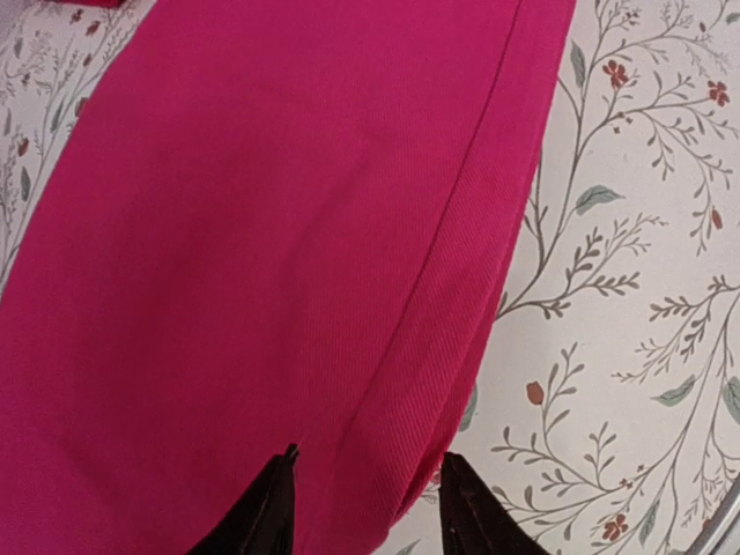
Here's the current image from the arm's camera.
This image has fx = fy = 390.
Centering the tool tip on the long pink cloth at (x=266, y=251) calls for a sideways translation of 44 mm left.
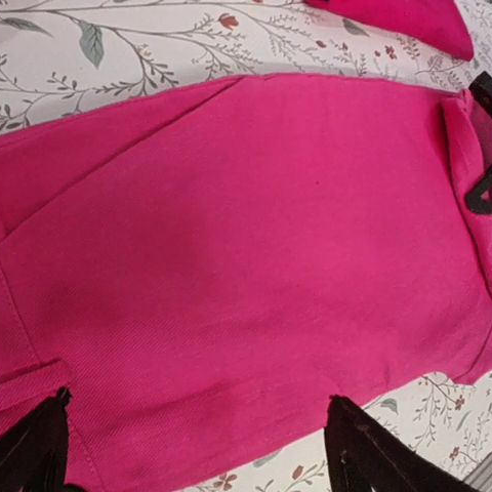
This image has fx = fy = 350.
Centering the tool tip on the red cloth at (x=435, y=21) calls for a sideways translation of 248 mm right.
